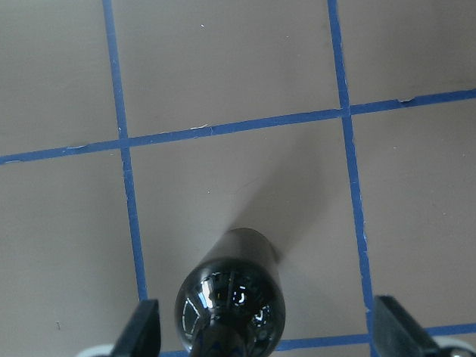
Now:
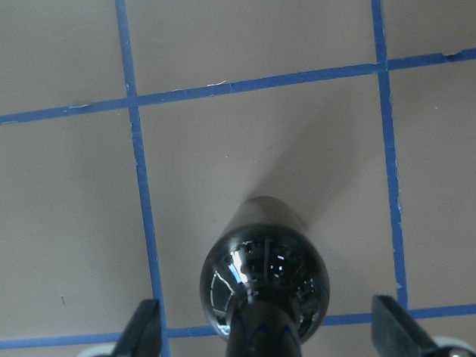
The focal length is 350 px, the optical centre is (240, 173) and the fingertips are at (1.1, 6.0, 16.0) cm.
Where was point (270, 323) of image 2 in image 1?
[223, 343]
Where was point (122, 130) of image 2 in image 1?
[115, 168]
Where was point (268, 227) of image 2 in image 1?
[233, 261]
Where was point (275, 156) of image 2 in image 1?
[252, 191]
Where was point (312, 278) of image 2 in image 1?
[269, 306]
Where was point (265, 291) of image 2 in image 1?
[225, 316]
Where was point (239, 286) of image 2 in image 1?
[205, 311]
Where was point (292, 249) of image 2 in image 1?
[253, 280]
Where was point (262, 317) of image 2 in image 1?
[218, 337]
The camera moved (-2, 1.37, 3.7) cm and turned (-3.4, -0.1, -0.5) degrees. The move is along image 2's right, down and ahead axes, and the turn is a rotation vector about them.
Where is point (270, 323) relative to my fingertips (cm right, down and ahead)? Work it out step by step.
Match in image 1: (223, 343)
Lens distortion: small
Without the rotation = (223, 343) rotated by (3.4, 0.1, 0.5) degrees = (223, 318)
Parallax in x = 223 - 270 = -47 px
Pixels from centre = 223 - 240 = -17 px
Depth = (focal length × move right - pixels from centre × move ahead) / parallax = (350 × (-2) - (-17) × 3.7) / (-47) = (-700 - (-62.9)) / (-47) = -637.1 / (-47) = 13.6 cm
Right of the camera = (x - centre x) × depth / focal length = (270 - 240) × 13.6 / 350 = 1.2 cm
Down from the camera = (y - centre y) × depth / focal length = (323 - 173) × 13.6 / 350 = 5.8 cm
Offset = (right, down, depth) - fingertips = (1.2, 5.8, 13.6) - (1.1, 6.0, 16.0) = (0.1, -0.2, -2.4) cm
Between the fingers? yes
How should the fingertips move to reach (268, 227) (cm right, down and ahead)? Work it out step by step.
Match in image 1: (233, 261)
Lens distortion: small
Without the rotation = (233, 261) rotated by (3.4, 0.1, 0.5) degrees = (233, 239)
Parallax in x = 233 - 268 = -35 px
Pixels from centre = 233 - 240 = -7 px
Depth = (focal length × move right - pixels from centre × move ahead) / parallax = (350 × (-2) - (-7) × 3.7) / (-35) = (-700 - (-25.9)) / (-35) = -674.1 / (-35) = 19.3 cm
Right of the camera = (x - centre x) × depth / focal length = (268 - 240) × 19.3 / 350 = 1.5 cm
Down from the camera = (y - centre y) × depth / focal length = (227 - 173) × 19.3 / 350 = 3.0 cm
Offset = (right, down, depth) - fingertips = (1.5, 3.0, 19.3) - (1.1, 6.0, 16.0) = (0.4, -3.0, 3.3) cm
Between the fingers? no
